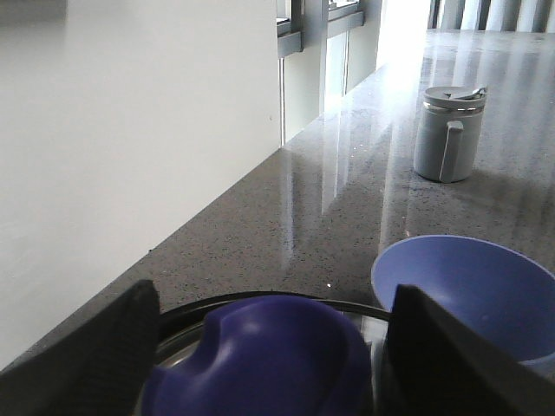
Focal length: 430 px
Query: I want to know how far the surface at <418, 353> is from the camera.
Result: 93 millimeters.
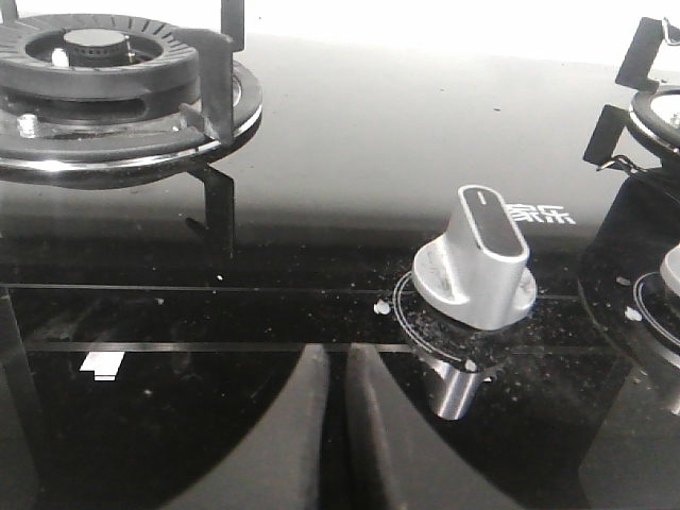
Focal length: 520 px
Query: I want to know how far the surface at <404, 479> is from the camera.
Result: 67 millimeters.
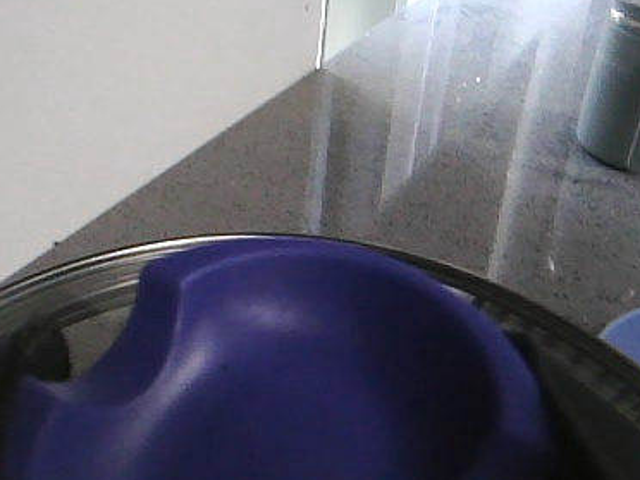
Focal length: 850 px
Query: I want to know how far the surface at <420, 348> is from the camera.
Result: 106 millimeters.
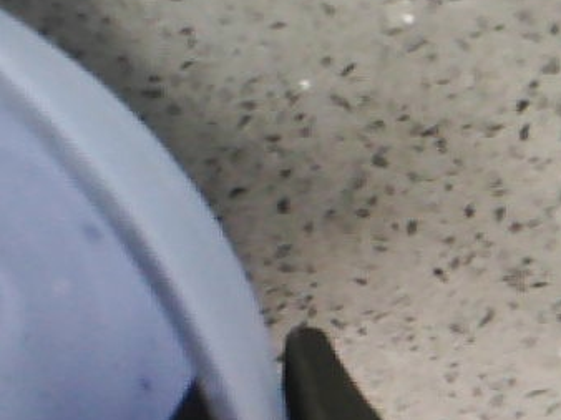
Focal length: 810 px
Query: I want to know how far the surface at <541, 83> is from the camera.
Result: 134 millimeters.
